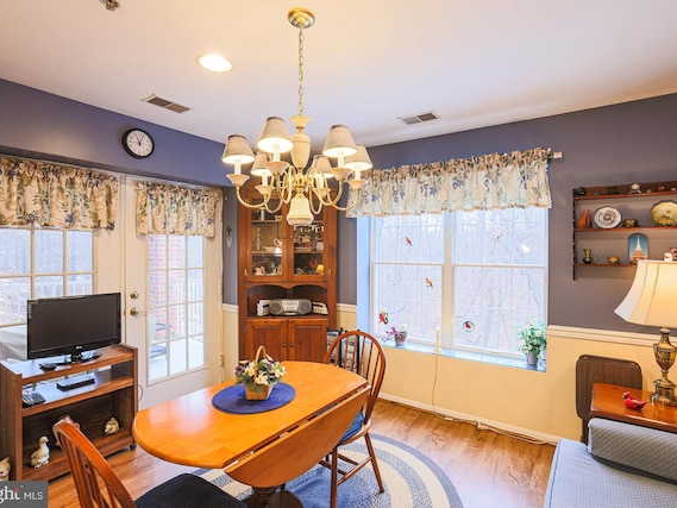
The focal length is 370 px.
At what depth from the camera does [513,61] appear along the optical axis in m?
2.02

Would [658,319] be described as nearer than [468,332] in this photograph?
Yes

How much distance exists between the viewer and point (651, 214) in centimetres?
235

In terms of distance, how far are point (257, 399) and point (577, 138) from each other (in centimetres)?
270

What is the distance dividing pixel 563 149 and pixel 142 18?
270 centimetres

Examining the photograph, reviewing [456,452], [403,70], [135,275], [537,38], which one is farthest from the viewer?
[135,275]

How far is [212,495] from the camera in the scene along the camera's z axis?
1.57 metres

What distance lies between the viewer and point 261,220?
3.77 meters

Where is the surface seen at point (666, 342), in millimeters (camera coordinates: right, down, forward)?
(1842, 493, 2057)

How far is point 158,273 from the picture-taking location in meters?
3.44

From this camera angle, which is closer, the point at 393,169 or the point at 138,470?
the point at 138,470

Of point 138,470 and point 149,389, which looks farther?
point 149,389

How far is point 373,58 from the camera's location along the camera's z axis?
2.01 metres

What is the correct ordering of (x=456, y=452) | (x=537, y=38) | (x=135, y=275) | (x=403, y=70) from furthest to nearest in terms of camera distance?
(x=135, y=275) > (x=456, y=452) > (x=403, y=70) > (x=537, y=38)

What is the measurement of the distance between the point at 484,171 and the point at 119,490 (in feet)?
9.48

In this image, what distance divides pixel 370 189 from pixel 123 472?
285 centimetres

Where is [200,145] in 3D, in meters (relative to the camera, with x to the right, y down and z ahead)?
(-1.25, -0.98, 3.42)

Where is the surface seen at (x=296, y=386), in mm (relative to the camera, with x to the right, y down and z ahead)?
(-229, 733, 2082)

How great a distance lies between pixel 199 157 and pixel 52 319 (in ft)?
5.62

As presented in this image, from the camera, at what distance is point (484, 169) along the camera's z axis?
2.93 m

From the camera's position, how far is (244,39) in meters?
1.84

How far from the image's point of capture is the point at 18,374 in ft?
7.23

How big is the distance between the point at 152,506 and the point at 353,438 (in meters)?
0.99
